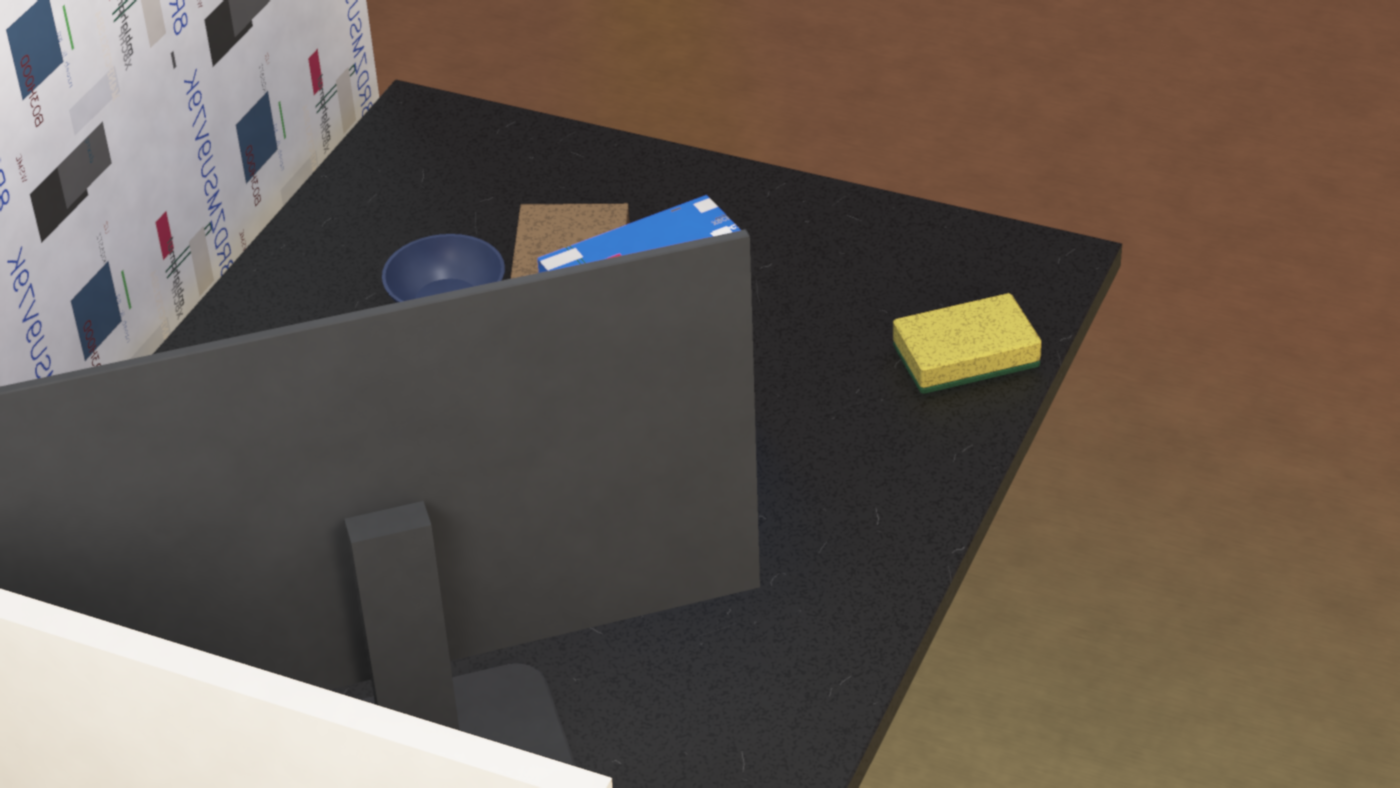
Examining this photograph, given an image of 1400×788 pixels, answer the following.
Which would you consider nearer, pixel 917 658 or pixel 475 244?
pixel 917 658

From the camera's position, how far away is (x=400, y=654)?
6.303ft

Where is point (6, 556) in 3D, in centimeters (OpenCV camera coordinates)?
(-45.5, 10.7, 179.7)

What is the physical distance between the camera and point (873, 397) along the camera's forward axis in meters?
2.360

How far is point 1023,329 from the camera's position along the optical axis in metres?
2.376

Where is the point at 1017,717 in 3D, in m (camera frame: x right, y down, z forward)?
(0.340, 0.346, 2.934)

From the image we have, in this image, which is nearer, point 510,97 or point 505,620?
point 505,620

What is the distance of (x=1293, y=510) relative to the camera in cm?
315.9

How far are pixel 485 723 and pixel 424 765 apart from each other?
0.562 metres

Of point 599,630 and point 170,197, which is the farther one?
point 170,197

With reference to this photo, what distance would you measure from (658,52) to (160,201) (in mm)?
1559

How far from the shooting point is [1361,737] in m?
2.895

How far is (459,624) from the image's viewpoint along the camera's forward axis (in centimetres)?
195.7

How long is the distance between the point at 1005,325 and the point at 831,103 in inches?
57.72

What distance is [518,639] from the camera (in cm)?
198.4

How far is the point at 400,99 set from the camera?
2.724 meters

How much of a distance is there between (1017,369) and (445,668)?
0.664 m
